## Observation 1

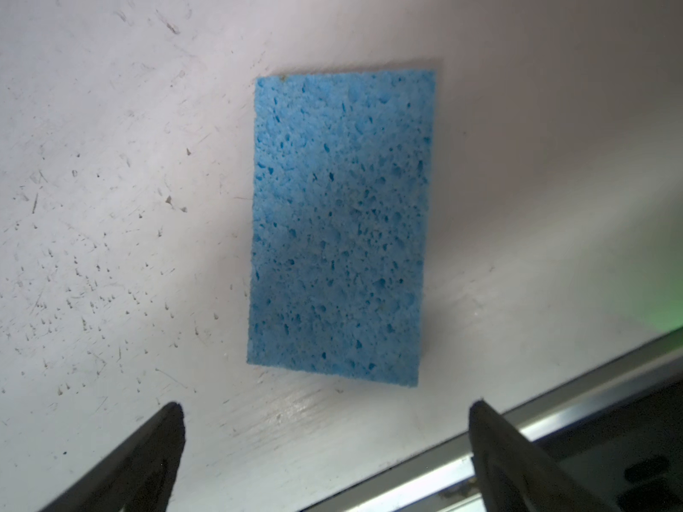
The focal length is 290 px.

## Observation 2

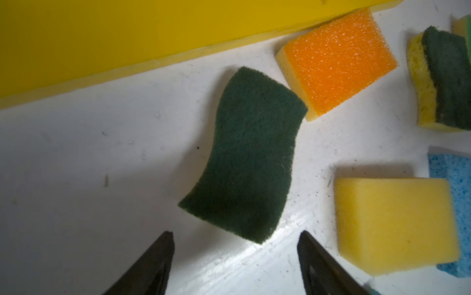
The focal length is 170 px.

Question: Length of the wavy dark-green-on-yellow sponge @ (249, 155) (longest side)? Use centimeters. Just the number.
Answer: 11.3

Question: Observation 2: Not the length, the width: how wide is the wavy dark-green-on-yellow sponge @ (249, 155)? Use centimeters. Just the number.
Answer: 6.5

